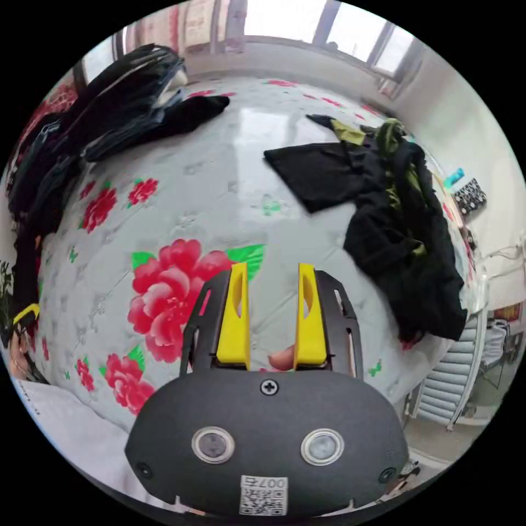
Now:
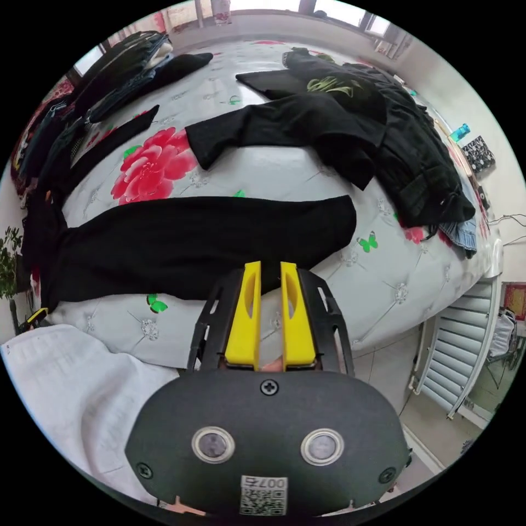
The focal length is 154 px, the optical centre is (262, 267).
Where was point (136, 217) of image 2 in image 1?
hidden
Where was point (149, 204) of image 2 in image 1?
hidden
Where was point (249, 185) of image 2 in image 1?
hidden
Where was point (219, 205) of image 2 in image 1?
hidden
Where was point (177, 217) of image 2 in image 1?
hidden
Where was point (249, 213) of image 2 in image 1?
hidden
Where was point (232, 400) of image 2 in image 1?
on the gripper
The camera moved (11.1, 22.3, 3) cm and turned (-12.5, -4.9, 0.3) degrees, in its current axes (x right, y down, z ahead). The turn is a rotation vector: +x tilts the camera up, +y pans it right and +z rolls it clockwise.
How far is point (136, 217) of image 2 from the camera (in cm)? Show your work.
In image 1: hidden, so can't triangulate
Depth ~ 20.4 cm
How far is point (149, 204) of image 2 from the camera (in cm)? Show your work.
In image 1: hidden, so can't triangulate
Depth ~ 20.2 cm
